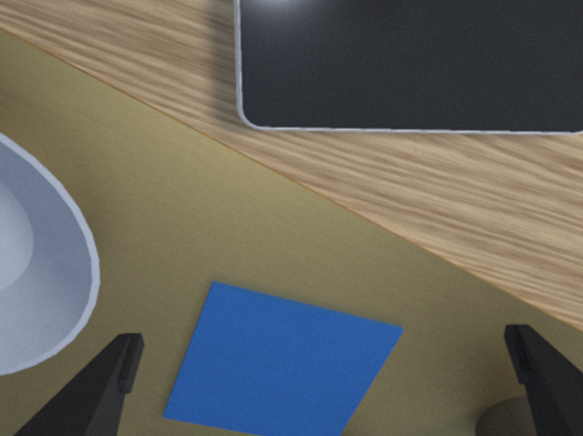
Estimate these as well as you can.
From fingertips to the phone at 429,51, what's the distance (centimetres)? About 12.5 cm.
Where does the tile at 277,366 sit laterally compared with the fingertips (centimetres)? 2.3 cm to the left.
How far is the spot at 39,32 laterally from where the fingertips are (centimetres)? 9.9 cm to the left.
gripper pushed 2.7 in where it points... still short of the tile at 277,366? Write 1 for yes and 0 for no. 1
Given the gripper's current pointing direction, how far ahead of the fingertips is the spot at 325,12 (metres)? About 0.114 m.
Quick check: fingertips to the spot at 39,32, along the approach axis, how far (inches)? About 4.6 in.
